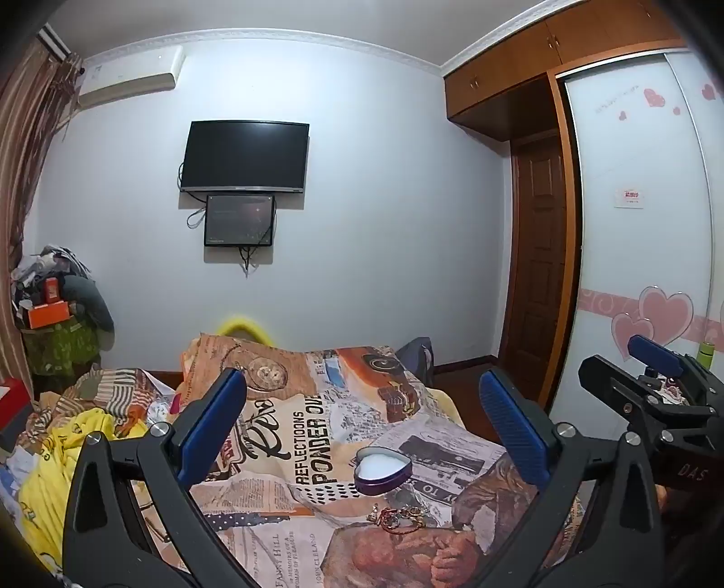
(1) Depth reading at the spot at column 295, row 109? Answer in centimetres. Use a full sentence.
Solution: Looking through the camera, the spot at column 295, row 109 is about 145 cm away.
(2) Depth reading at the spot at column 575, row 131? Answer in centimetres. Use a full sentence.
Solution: Looking through the camera, the spot at column 575, row 131 is about 92 cm away.
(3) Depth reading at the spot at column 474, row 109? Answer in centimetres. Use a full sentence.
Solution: Looking through the camera, the spot at column 474, row 109 is about 157 cm away.
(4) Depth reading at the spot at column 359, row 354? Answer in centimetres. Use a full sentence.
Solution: Looking through the camera, the spot at column 359, row 354 is about 106 cm away.
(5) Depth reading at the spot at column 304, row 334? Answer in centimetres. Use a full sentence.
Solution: Looking through the camera, the spot at column 304, row 334 is about 171 cm away.
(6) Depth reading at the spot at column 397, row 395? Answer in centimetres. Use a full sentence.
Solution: Looking through the camera, the spot at column 397, row 395 is about 75 cm away.
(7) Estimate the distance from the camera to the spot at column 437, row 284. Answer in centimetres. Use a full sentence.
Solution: The spot at column 437, row 284 lies at roughly 201 cm from the camera.
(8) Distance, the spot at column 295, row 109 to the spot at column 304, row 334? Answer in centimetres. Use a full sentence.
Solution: Going straight from the spot at column 295, row 109 to the spot at column 304, row 334 covers 145 cm.
